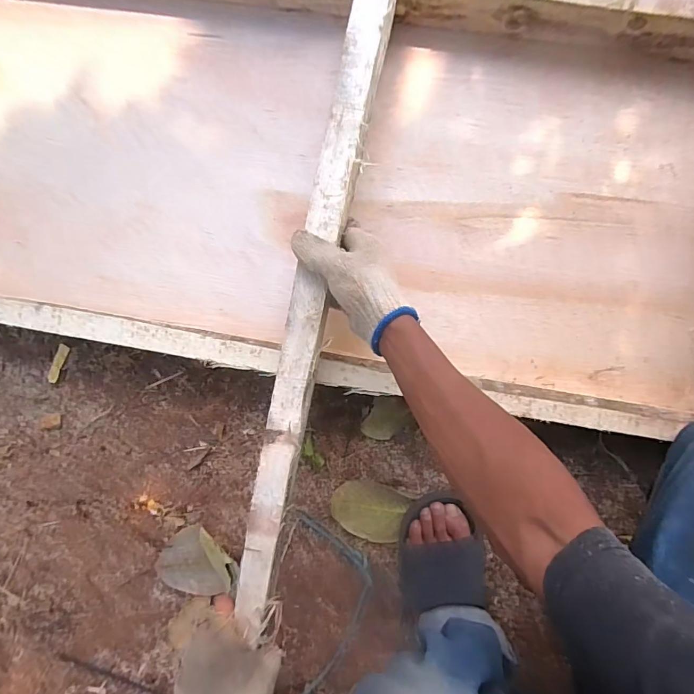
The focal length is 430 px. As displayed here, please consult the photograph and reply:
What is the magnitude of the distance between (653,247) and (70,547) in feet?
2.92

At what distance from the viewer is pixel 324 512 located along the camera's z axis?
1.911 ft

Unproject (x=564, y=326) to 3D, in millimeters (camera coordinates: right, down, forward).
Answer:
(277, -23, 541)

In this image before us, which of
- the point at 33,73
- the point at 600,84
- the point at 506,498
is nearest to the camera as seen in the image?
the point at 506,498

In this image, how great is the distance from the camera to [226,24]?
57.0 cm

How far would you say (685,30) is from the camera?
48.2 cm

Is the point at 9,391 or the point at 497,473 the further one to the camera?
the point at 9,391

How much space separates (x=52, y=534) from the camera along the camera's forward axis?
0.61 m

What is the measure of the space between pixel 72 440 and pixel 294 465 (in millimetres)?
373

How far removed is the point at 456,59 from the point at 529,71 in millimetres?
90

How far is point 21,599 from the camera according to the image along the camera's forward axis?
0.59m

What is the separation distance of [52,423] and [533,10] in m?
0.80

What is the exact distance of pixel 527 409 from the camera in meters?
0.48

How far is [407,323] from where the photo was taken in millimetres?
389

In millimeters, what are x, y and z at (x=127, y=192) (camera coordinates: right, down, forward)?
(-294, -204, 589)

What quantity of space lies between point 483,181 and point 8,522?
814 millimetres

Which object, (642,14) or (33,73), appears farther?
(33,73)

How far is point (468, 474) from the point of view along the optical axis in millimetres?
328

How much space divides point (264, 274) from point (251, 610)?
15.59 inches

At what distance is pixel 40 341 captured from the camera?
60.4 centimetres

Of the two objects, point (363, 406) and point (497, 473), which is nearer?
point (497, 473)

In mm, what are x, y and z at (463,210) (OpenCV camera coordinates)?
(149, -172, 556)

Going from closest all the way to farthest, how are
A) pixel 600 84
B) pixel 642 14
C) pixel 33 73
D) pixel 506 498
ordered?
pixel 506 498
pixel 642 14
pixel 600 84
pixel 33 73
